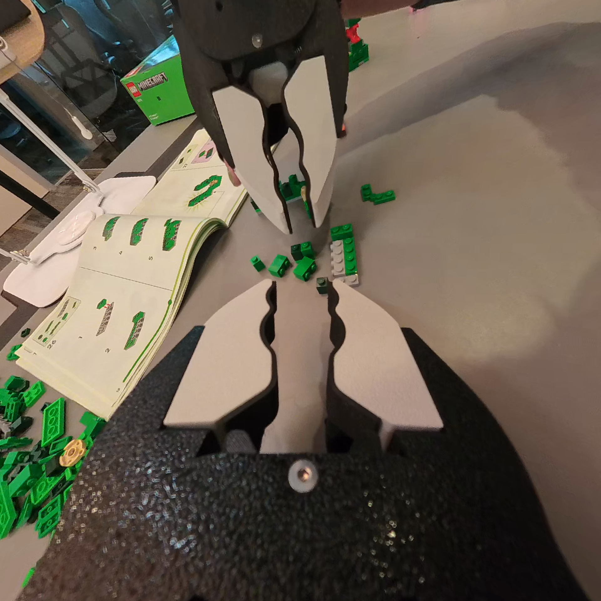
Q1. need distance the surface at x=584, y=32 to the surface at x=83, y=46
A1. 3.871 m

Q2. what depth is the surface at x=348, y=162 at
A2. 0.247 m

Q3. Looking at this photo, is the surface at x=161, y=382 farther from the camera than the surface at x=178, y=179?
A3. no

